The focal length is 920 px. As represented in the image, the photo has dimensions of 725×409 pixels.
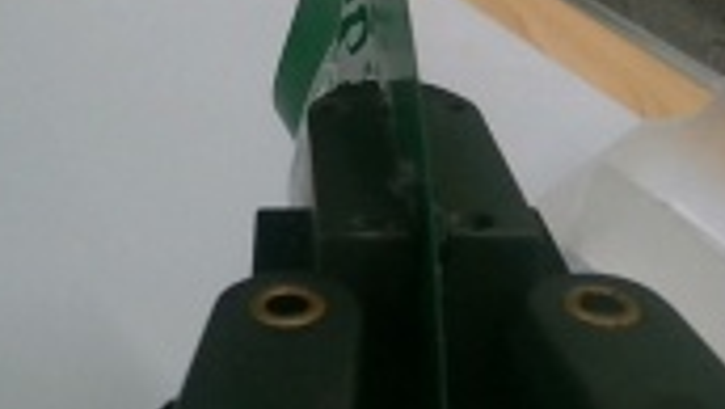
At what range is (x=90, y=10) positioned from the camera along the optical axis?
522 millimetres

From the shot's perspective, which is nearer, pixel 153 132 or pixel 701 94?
pixel 153 132

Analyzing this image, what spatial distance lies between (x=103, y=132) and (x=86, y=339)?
118mm

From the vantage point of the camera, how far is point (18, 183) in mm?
452

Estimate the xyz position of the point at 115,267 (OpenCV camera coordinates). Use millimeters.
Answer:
(-116, 29, 428)

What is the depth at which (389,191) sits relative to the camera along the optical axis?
3.53 inches

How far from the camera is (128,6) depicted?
52.5cm

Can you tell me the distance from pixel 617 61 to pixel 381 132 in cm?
46.0

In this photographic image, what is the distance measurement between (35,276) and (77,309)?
0.029 m

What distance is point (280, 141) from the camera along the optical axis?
1.556 ft

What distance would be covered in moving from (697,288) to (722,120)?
0.252 ft

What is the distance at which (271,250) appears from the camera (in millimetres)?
93

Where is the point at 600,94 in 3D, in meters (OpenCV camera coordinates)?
(0.128, -0.060, 0.502)

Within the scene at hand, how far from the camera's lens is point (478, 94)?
0.499m

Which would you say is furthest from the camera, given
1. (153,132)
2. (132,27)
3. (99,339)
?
(132,27)

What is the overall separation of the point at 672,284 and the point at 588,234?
4.2 centimetres

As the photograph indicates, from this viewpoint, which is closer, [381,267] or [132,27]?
[381,267]

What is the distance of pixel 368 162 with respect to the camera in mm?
95

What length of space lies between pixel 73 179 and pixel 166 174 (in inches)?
1.83

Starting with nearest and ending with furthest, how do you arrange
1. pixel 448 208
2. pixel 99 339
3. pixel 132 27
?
pixel 448 208
pixel 99 339
pixel 132 27

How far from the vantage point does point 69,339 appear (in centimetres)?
40.7

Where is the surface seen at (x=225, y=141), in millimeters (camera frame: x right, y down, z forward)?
(-72, -33, 473)
